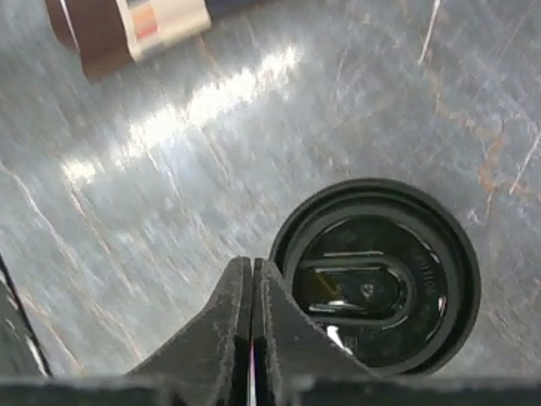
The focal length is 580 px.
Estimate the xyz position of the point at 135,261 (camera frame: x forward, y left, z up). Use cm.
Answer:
(36.3, 8.5, -3.7)

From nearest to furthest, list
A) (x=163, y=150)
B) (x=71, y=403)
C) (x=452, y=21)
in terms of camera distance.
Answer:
(x=71, y=403), (x=452, y=21), (x=163, y=150)

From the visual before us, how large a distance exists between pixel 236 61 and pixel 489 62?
14.5cm

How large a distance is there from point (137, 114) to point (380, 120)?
0.484 ft

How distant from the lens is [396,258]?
0.780ft

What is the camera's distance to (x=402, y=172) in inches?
13.20

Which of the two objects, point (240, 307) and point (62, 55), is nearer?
point (240, 307)

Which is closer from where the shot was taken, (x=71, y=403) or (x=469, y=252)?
(x=71, y=403)

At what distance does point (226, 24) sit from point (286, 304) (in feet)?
0.874

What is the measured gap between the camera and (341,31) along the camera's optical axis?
1.099 ft

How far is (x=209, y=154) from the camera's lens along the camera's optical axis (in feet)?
1.153

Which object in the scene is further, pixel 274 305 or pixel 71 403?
pixel 274 305

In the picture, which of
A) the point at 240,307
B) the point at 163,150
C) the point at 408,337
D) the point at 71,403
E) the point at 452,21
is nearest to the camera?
the point at 71,403

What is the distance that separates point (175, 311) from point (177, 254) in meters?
0.036

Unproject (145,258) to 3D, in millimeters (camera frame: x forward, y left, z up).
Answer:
(362, 78, -35)

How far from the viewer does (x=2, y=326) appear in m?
0.378

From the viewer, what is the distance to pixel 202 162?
35.2 centimetres

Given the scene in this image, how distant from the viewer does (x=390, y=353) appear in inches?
9.37

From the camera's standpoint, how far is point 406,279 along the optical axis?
23.6 centimetres

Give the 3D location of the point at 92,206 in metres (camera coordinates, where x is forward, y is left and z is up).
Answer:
(0.365, 0.113, -0.002)

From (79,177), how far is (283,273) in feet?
0.597

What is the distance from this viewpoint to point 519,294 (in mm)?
330

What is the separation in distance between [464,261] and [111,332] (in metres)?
0.229
